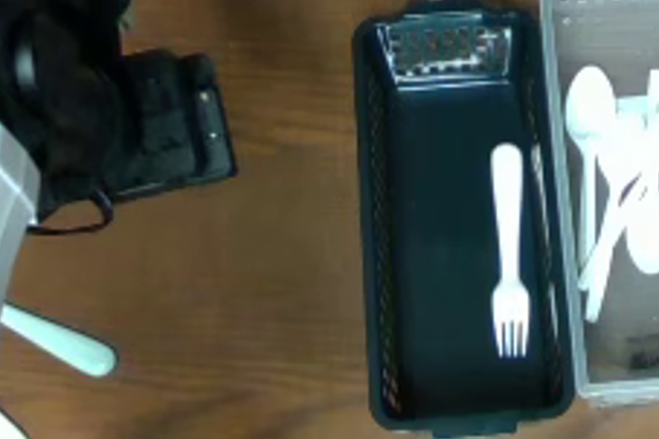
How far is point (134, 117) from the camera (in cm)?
64.3
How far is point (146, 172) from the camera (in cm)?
65.1
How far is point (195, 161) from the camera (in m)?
0.650
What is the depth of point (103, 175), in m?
0.635
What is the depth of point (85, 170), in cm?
61.3
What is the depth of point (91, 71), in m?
0.608
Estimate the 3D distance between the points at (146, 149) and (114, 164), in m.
0.023
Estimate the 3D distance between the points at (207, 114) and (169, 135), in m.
0.028
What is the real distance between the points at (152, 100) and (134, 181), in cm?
4.1
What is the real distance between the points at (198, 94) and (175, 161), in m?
0.042
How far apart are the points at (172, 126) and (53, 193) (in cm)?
6.7
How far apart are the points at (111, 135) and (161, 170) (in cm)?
4.2
